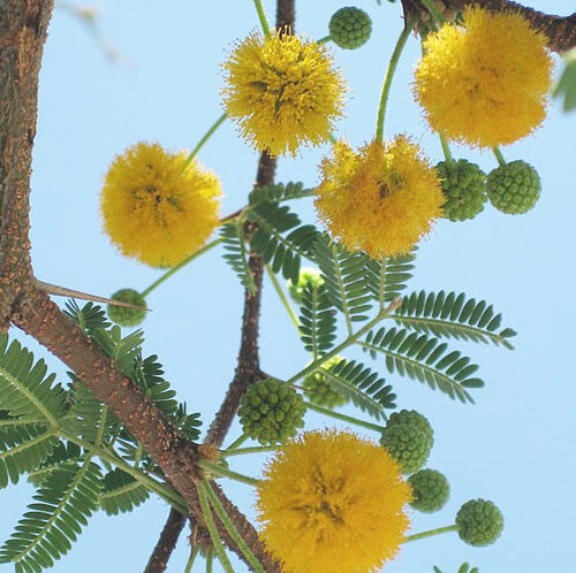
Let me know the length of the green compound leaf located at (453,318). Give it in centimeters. Roughly 1.0 centimeters.
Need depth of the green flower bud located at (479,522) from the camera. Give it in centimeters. Roughly 11.7 centimeters.
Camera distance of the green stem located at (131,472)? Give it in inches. Roughly 4.3 inches.
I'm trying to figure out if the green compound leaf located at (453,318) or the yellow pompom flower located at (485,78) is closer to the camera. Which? The yellow pompom flower.
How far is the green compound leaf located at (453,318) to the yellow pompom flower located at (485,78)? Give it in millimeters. Roughly 29 millimeters.
